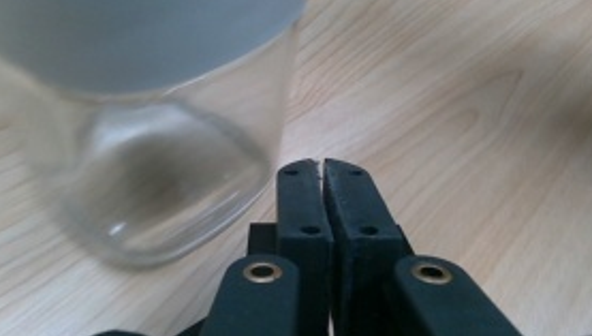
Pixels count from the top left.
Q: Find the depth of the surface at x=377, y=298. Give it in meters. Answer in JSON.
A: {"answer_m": 0.081}
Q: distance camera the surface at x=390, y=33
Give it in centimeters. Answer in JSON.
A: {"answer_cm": 31.9}
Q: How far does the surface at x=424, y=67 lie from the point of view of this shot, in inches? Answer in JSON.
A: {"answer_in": 12.0}
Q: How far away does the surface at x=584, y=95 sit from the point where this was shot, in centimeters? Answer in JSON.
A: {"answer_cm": 31.7}
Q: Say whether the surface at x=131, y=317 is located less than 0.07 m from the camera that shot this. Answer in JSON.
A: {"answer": false}
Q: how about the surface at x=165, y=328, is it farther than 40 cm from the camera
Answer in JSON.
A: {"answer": false}
